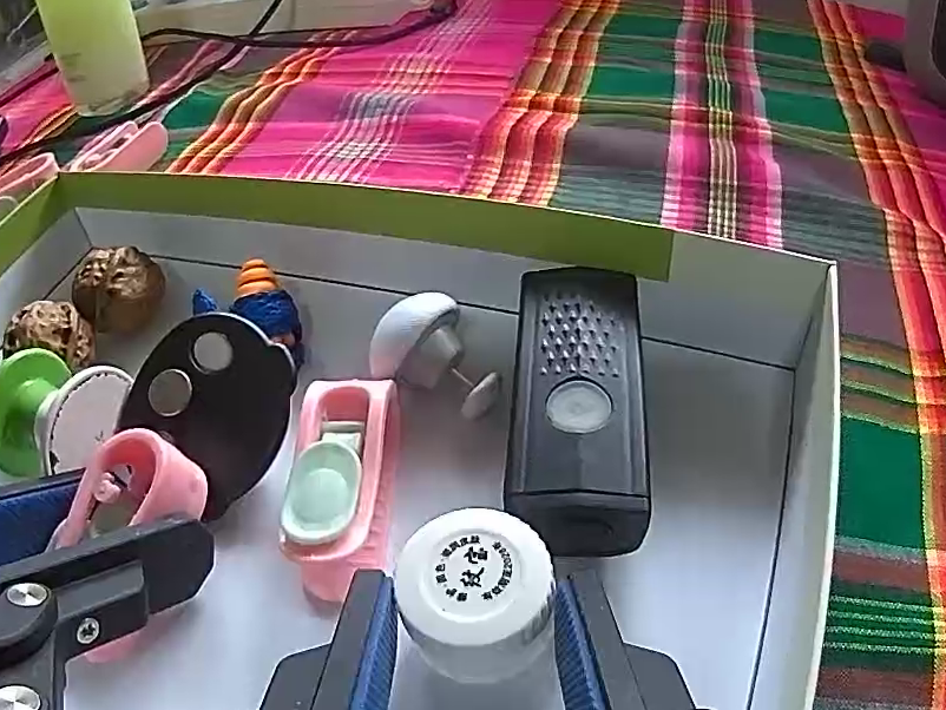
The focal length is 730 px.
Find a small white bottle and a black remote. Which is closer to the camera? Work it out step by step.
Small white bottle: at (474, 577), depth ≈ 11.8 cm
Black remote: at (580, 399), depth ≈ 14.2 cm
Depths: 11.8 < 14.2
Closer: small white bottle
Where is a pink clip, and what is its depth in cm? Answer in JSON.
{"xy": [148, 474], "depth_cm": 13.9}
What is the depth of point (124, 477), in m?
0.14
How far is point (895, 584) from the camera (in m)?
0.13
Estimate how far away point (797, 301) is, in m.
0.16
